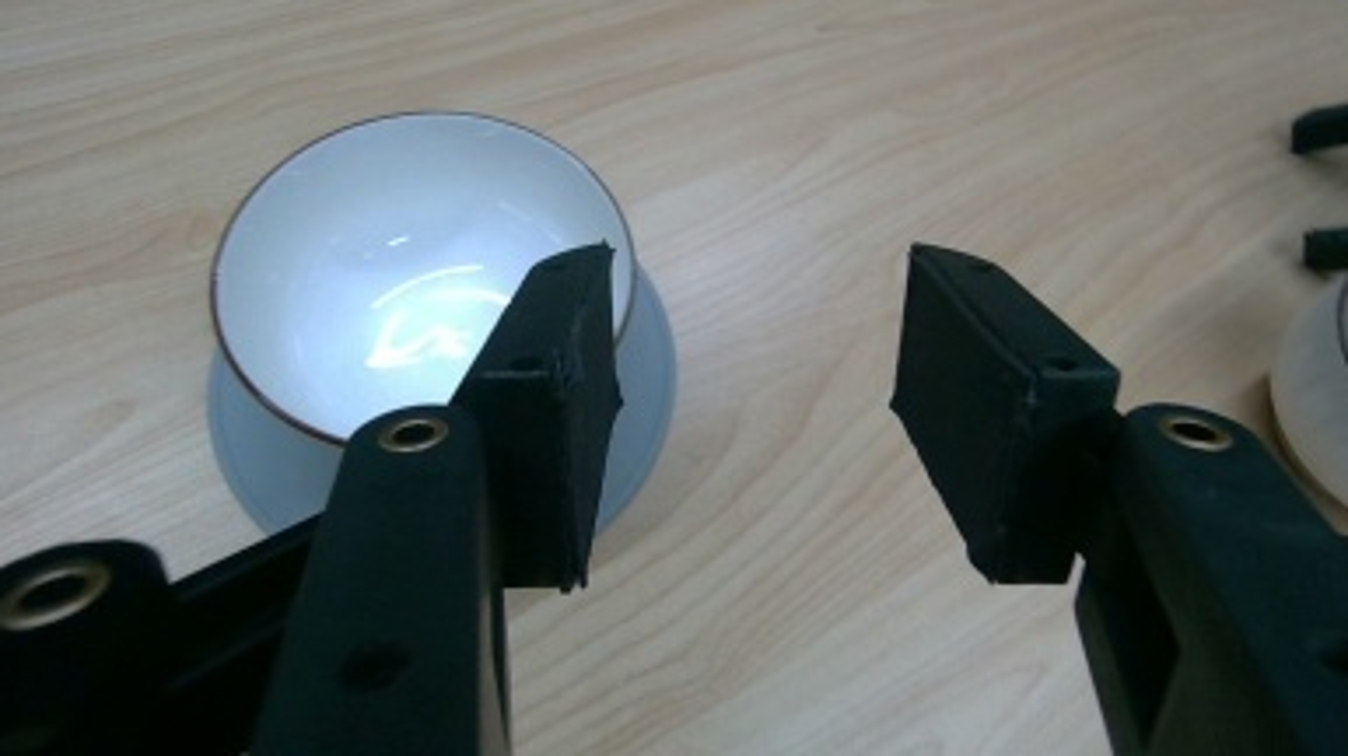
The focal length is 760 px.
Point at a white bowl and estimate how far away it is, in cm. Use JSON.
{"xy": [390, 232], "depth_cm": 22.5}
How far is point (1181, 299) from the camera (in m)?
0.354
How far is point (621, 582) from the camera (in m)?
0.253
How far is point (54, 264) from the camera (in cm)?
26.8
